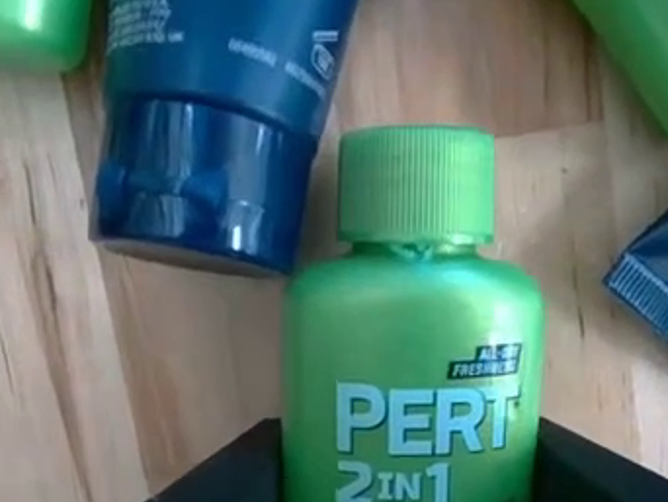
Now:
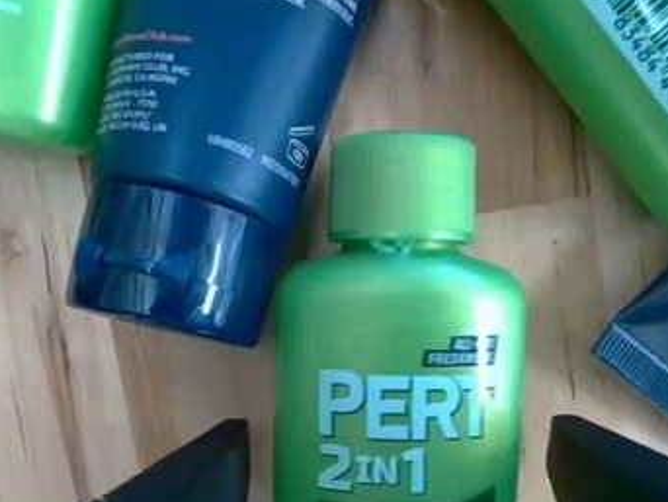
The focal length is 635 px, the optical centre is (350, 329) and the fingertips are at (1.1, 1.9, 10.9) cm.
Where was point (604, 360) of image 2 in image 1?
[616, 292]
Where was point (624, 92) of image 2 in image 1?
out of view
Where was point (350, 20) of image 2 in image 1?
out of view
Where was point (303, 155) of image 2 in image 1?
[328, 63]
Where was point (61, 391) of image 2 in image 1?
[48, 326]
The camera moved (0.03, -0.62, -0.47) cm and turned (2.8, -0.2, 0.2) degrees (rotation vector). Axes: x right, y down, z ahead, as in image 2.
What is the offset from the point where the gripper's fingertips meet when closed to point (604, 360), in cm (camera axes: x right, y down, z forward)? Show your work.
Same point in image 1: (616, 292)
Lens distortion: small
Corrected for the turn = (616, 292) rotated by (-2.8, 0.2, -0.2) degrees = (618, 322)
Disparity in y = 322 - 360 = -38 px
Pixels from centre = 322 - 329 = -7 px
Depth = (focal length · move down - pixels from centre · move ahead) / disparity = (635 · (-0.62) - (-7) · (-0.47)) / (-38) = (-393.7 - 3.29) / (-38) = -396.99 / (-38) = 10.4 cm
Right of the camera = (x - centre x) · depth / focal length = (604 - 350) · 10.4 / 635 = 4.2 cm
Down from the camera = (y - centre y) · depth / focal length = (360 - 329) · 10.4 / 635 = 0.5 cm
Offset = (right, down, depth) - fingertips = (4.2, 0.5, 10.4) - (1.1, 1.9, 10.9) = (3.1, -1.4, -0.5) cm
Is that point where the fingertips would close? maybe
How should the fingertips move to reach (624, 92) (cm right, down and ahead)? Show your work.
Same point in image 1: out of view, so can't triangulate
Depth ≈ 9.0 cm
Right of the camera = (x - centre x) · depth / focal length = (624 - 350) · 9.0 / 635 = 3.9 cm
Down from the camera = (y - centre y) · depth / focal length = (92 - 329) · 9.0 / 635 = -3.4 cm
Offset = (right, down, depth) - fingertips = (3.9, -3.4, 9.0) - (1.1, 1.9, 10.9) = (2.8, -5.3, -1.9) cm
Is that point where the fingertips would close? no
